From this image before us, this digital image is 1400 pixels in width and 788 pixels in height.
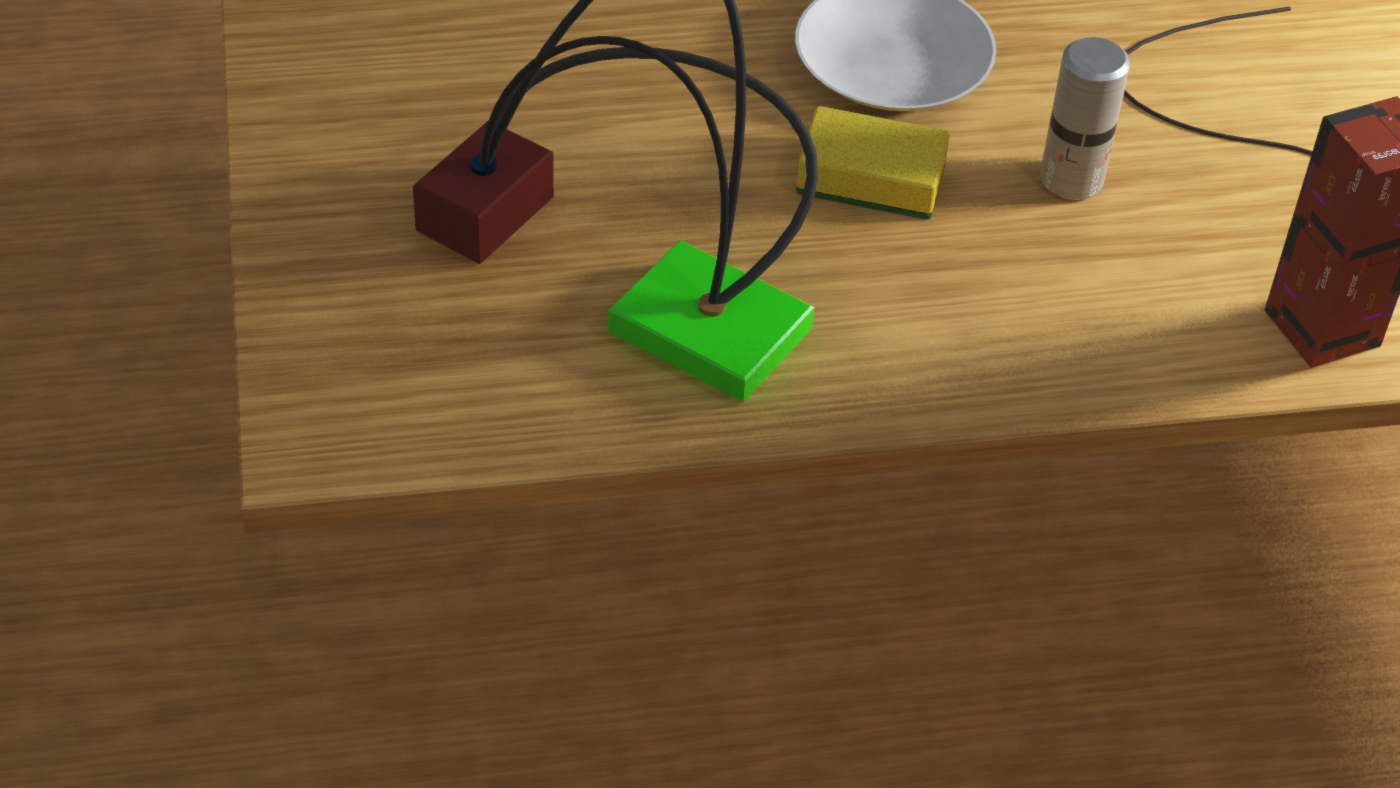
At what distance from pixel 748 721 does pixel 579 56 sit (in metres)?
0.83

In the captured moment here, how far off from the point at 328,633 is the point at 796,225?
877 millimetres

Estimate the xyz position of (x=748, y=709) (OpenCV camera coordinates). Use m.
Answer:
(0.049, 0.318, 2.446)

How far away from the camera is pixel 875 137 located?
197.7 centimetres

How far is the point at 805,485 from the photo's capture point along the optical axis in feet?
8.69

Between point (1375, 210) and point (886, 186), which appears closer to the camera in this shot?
point (1375, 210)

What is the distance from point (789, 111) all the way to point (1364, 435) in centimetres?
115.9

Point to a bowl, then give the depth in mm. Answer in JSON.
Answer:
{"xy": [896, 50], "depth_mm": 2104}

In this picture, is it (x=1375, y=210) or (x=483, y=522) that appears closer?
(x=1375, y=210)

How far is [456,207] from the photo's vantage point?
6.168 ft

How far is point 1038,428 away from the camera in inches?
71.56

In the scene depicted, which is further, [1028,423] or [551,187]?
[551,187]

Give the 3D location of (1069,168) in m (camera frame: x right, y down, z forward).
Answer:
(0.299, -0.182, 1.961)

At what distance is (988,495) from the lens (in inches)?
104.37

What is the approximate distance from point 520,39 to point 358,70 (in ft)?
0.47

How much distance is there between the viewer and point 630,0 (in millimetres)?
2142

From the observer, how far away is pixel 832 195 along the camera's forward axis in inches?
77.68

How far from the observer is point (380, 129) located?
2.01 metres
